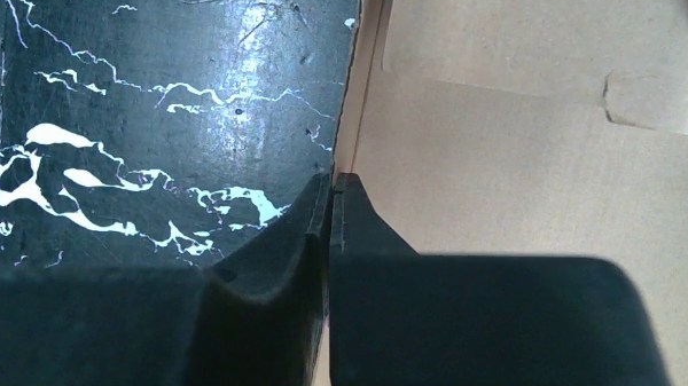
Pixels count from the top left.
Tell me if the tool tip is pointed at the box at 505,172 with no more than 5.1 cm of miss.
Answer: Nope.
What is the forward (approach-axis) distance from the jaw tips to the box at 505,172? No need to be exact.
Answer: 0.02 m ahead.
